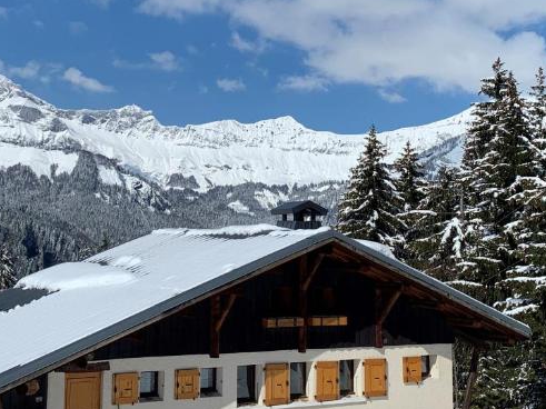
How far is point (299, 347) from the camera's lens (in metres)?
17.3

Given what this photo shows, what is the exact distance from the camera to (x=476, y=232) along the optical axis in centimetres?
3294

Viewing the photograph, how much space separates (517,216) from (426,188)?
9238mm

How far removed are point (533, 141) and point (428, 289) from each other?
53.8ft

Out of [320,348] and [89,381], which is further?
[320,348]

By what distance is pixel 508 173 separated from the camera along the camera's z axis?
31.9m

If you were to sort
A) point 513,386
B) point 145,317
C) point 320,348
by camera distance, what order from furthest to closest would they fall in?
point 513,386 > point 320,348 > point 145,317

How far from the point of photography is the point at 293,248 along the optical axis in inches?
616

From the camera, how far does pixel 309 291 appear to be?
17557 mm

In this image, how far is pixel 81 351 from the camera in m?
13.1

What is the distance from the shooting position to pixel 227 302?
1612 cm

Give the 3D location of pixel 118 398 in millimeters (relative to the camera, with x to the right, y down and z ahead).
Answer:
(-3105, 3855, 14901)

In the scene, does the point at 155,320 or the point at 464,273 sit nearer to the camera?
the point at 155,320

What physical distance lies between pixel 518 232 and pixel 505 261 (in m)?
2.53

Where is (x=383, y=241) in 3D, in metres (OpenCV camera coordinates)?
(5.28, 1.76, 36.46)

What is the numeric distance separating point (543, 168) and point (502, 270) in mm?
4523

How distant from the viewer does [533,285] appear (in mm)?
28213

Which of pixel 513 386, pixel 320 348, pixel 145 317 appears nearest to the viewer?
pixel 145 317

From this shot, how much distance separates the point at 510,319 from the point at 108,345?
9.58 metres

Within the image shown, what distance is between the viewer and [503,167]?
3199cm

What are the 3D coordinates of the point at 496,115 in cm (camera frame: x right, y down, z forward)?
(986, -401, 3318)

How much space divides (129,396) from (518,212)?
823 inches

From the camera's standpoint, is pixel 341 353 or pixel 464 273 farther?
pixel 464 273
